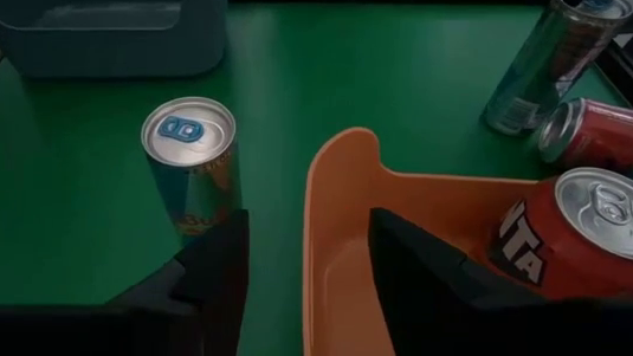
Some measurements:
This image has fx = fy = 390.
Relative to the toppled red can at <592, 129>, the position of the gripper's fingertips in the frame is lower.
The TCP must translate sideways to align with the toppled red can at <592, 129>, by 10.4 inches to the right.
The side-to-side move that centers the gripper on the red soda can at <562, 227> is 5.4 inches to the right.
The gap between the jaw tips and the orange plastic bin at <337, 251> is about 8.3 inches.
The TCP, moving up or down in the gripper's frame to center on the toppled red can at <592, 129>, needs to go 1.3 inches down.
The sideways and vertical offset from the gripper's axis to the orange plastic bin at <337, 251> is 1.9 inches to the right and 4.7 inches down.
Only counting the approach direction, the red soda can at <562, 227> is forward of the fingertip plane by 2.8 inches.
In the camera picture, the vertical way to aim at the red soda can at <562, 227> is down.
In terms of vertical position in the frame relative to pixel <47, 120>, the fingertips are further down.
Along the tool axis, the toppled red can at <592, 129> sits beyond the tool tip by 8.5 inches.
